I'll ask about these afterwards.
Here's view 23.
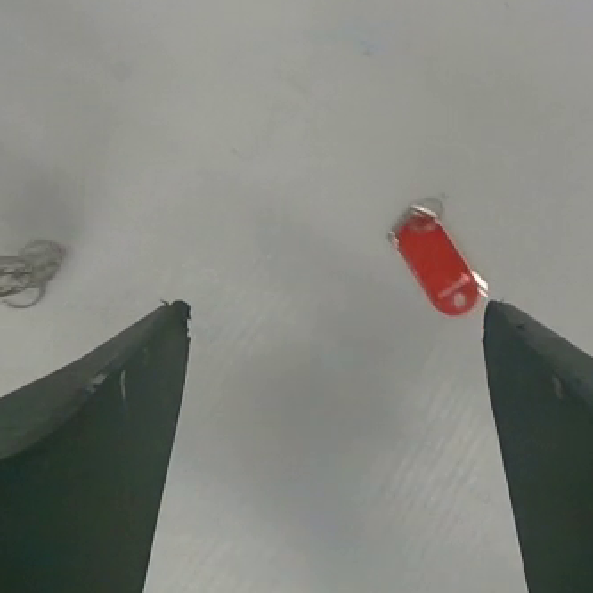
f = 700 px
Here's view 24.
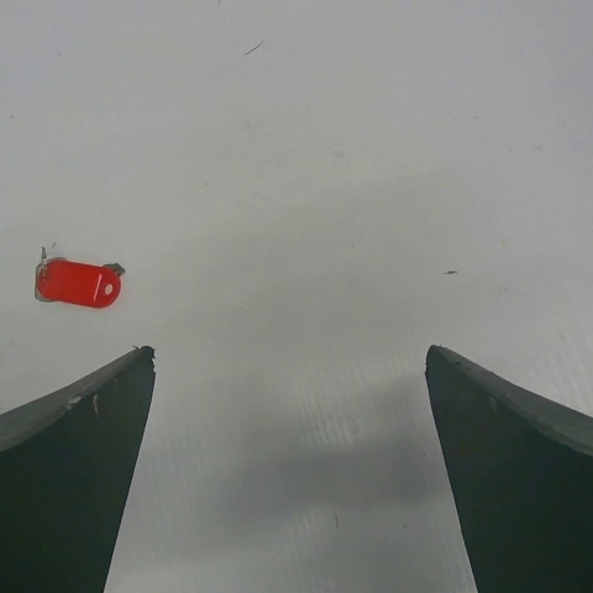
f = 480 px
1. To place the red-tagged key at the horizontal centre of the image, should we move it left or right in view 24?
Right.
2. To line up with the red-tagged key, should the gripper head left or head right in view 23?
Right.
